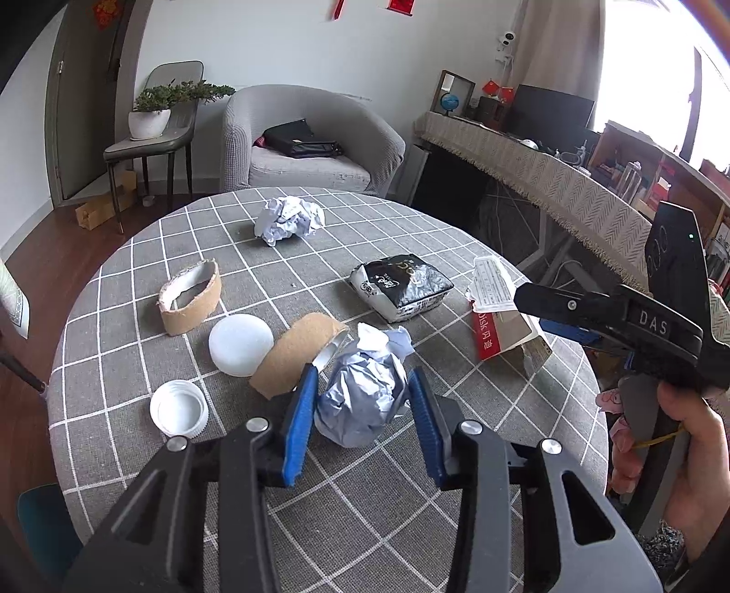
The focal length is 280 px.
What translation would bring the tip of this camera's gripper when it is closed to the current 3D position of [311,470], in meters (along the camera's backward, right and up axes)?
(0.016, -0.024, -0.045)

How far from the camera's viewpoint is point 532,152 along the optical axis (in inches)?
29.53

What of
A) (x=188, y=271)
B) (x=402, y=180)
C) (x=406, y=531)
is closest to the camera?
(x=406, y=531)

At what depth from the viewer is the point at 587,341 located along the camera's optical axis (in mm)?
183

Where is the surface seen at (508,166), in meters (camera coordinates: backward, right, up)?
(-0.871, 0.551, 0.516)

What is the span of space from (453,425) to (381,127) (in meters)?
1.197

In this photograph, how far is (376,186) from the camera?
1.079m

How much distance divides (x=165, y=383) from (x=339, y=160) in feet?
3.846

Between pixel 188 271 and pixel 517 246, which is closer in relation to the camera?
pixel 188 271

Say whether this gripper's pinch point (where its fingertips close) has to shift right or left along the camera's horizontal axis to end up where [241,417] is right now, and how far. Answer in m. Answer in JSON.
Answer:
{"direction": "left", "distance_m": 0.062}

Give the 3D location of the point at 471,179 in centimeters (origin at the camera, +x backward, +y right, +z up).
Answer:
(-144.7, 63.8, 71.7)

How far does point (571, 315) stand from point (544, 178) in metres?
0.885

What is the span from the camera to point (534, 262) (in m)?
1.047

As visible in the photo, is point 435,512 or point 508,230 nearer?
point 435,512

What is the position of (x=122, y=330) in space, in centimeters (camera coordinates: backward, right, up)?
(-13.3, -15.8, -1.9)

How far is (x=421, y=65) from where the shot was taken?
115.2 cm

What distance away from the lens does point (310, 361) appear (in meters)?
0.129

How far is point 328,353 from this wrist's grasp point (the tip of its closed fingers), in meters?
0.020

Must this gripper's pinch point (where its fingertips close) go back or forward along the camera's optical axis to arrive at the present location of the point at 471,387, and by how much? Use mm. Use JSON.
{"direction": "forward", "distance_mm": 44}

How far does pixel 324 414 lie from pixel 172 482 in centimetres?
6.9

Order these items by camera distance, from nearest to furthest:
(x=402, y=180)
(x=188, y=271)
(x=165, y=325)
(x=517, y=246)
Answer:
(x=165, y=325) < (x=188, y=271) < (x=517, y=246) < (x=402, y=180)

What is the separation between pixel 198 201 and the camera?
27.3cm

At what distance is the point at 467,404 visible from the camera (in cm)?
16.4

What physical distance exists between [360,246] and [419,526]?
24.2 centimetres

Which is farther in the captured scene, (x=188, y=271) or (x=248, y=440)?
(x=188, y=271)

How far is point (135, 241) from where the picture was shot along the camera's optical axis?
0.645 feet

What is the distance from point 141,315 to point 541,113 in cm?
175.5
